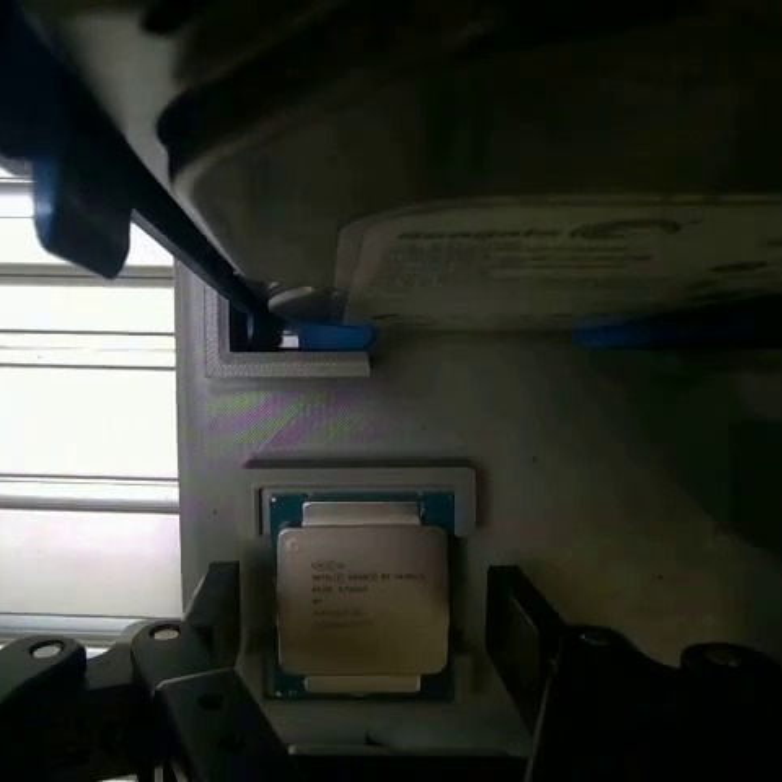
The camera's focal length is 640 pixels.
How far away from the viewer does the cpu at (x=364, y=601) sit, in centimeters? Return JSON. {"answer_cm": 15.6}
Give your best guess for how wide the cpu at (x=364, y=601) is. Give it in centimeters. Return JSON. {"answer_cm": 4.3}
